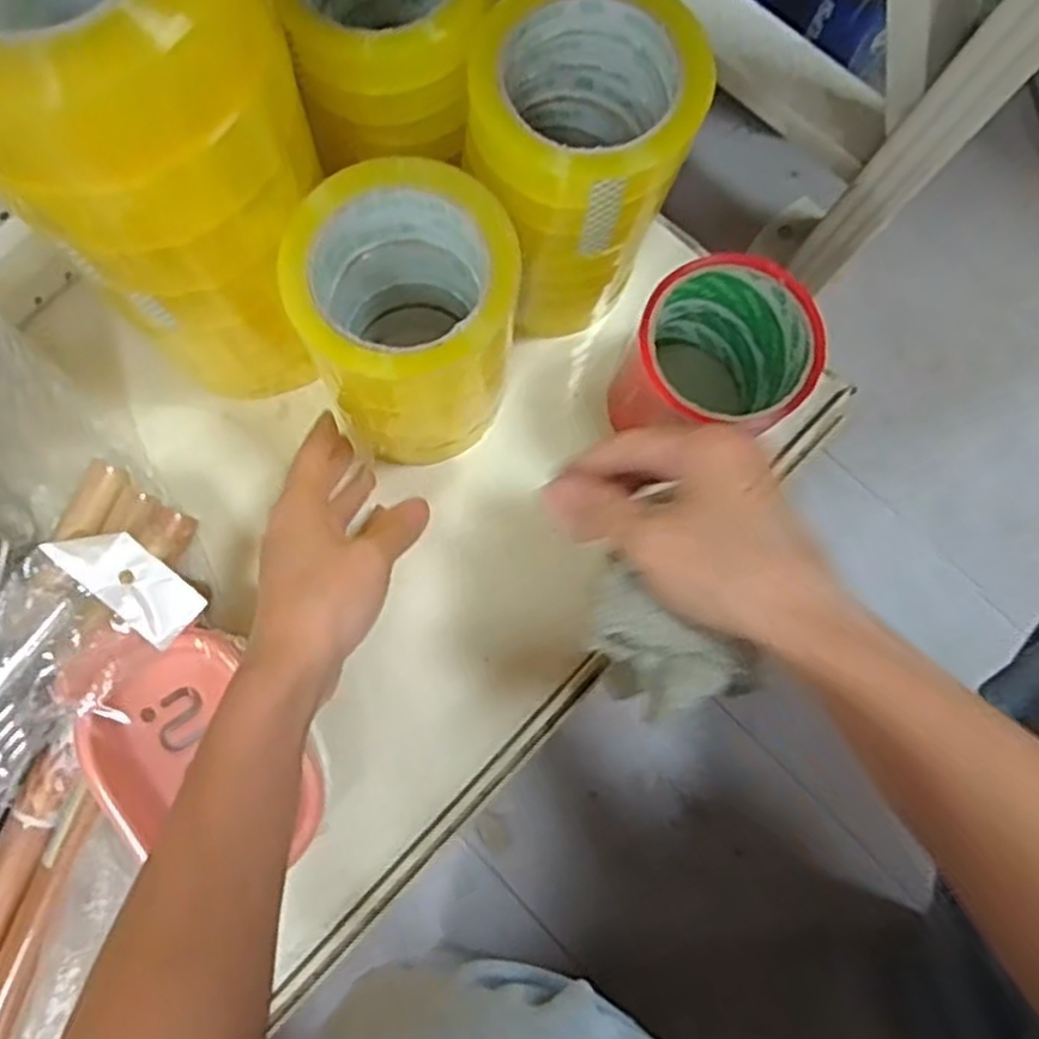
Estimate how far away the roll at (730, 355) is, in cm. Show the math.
Opposite edges: (622, 361), (828, 361)
Physical size: about 11.4 cm
Size in the image = 828 - 622 = 206 px
Focal length: about 830 px
Depth = focal length * physical size / size in the image = 830 * 11.4 / 206 = 45.9 cm
